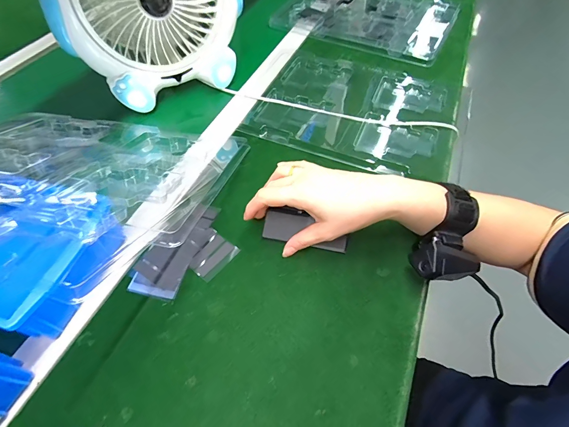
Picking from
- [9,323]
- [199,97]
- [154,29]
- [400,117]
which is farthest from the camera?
[199,97]

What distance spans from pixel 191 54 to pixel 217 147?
5.98 inches

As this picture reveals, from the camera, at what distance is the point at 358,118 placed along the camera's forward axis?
18.99 inches

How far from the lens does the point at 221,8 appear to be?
46.9cm

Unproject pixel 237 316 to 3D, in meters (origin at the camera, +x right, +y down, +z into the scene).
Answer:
(-0.046, 0.101, 0.312)

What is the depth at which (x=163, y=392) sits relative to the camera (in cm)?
27.6

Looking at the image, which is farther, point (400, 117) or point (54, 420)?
point (400, 117)

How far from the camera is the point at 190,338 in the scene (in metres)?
0.302

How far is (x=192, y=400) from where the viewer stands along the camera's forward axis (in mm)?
271

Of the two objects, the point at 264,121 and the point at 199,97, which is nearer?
the point at 264,121

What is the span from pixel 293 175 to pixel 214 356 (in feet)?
0.635

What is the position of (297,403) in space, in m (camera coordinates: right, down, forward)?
(0.011, 0.161, 0.268)

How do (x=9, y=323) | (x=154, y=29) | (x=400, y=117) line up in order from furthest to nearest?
(x=400, y=117) > (x=154, y=29) > (x=9, y=323)

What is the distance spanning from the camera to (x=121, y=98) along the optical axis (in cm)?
47.4

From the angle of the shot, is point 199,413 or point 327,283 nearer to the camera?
point 199,413

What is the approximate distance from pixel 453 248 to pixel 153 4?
1.533ft

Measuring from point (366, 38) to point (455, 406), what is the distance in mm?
651

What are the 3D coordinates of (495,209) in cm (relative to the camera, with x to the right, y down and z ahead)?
(23.0, -0.5, 34.5)

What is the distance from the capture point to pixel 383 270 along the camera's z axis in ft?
1.097

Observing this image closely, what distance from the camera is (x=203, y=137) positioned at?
0.493 metres

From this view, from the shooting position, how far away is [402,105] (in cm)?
50.9

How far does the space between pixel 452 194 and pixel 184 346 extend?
0.974 feet

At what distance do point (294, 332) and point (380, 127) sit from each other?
1.087 feet
